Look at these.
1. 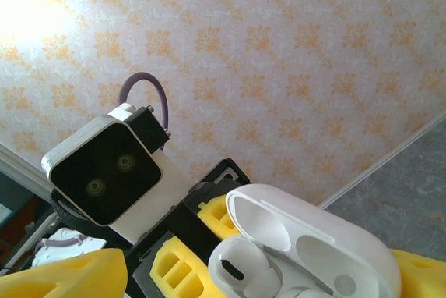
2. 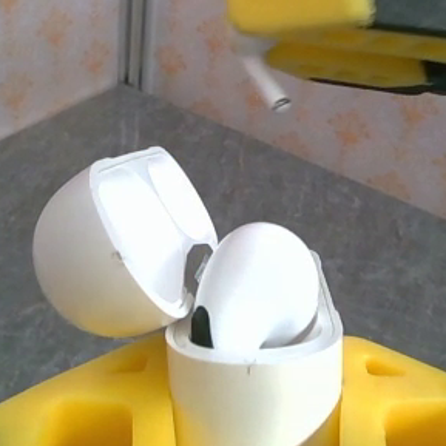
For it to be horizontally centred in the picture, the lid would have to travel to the right.
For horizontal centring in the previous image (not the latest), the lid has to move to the left.
